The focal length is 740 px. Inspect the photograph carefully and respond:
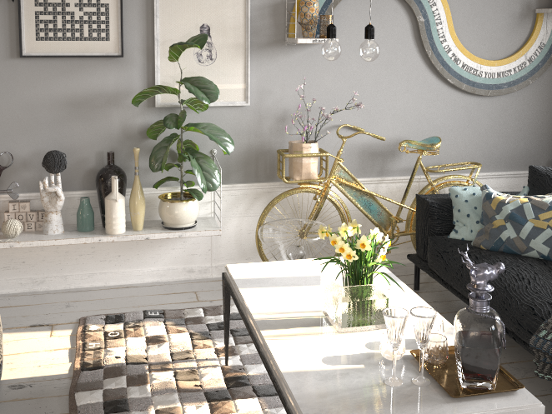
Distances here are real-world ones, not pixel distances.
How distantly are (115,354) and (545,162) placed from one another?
3.21m

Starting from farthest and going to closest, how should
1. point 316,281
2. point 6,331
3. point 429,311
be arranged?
point 6,331
point 316,281
point 429,311

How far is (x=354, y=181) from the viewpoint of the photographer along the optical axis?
463 centimetres

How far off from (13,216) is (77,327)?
80 cm

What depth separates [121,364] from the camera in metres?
3.54

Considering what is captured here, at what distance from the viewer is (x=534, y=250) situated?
380cm

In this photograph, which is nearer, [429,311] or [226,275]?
[429,311]

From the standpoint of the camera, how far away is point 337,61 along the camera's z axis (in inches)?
182

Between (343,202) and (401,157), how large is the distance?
566mm

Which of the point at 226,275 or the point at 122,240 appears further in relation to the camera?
the point at 122,240

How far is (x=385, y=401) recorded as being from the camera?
2242mm

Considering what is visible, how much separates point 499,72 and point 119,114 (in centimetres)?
250

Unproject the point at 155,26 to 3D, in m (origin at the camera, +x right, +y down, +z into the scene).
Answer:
(-0.71, -1.07, 4.28)

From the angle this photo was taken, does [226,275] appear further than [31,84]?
No

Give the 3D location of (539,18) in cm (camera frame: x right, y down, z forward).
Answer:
(178, -126, 483)

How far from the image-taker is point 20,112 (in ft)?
14.0

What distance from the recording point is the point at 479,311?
7.44 ft

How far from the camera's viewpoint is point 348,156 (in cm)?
479

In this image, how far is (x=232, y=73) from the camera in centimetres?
447

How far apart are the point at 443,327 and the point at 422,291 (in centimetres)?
197

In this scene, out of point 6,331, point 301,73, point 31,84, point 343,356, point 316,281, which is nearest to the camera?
point 343,356

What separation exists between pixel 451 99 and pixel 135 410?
114 inches

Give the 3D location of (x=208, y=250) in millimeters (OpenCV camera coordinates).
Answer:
(-422, 268, 4728)
